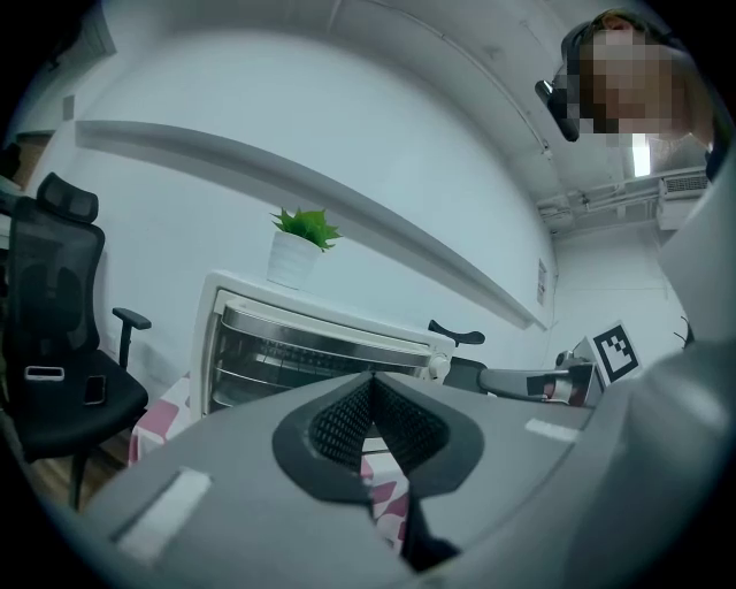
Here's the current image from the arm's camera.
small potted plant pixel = (301, 243)
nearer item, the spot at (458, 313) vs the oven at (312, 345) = the oven at (312, 345)
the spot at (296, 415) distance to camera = 6cm
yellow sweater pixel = not in the image
